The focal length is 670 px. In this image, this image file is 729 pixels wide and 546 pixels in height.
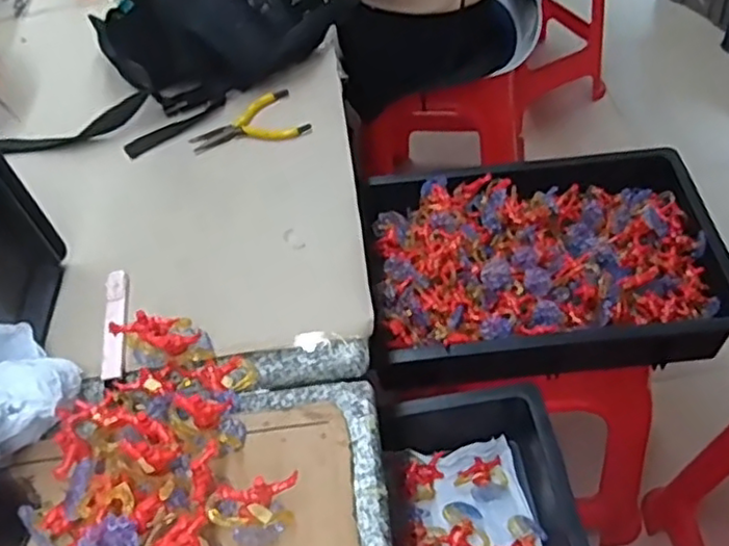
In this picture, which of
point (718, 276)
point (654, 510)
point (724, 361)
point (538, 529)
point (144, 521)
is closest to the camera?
point (144, 521)

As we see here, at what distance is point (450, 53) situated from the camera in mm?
1297

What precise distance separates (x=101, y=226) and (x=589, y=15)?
1707 millimetres

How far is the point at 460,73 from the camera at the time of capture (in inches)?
51.75

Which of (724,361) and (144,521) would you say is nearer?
(144,521)

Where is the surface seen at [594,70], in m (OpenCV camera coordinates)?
(0.700, -0.611, 2.051)

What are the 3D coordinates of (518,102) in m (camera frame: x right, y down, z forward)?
(0.470, -0.513, 2.059)

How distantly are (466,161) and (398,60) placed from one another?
0.642 metres

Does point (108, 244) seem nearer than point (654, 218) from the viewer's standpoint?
Yes

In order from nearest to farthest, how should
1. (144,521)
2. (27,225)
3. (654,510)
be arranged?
(144,521) < (27,225) < (654,510)

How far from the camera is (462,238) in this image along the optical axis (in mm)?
840

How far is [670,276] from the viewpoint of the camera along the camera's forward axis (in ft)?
2.655

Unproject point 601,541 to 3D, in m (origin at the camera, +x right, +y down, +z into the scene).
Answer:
(0.420, 0.474, 1.131)

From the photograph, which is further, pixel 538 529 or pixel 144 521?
pixel 538 529

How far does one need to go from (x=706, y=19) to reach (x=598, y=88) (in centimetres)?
70.4

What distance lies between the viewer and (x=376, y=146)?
4.810 ft

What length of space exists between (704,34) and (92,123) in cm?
233.6

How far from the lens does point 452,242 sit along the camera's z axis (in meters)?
0.836

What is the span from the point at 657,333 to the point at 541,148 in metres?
1.391

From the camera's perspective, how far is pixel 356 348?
0.560 m

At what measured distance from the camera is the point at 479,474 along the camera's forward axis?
0.728m

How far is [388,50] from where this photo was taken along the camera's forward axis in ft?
4.358

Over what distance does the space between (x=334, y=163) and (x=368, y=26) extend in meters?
0.692
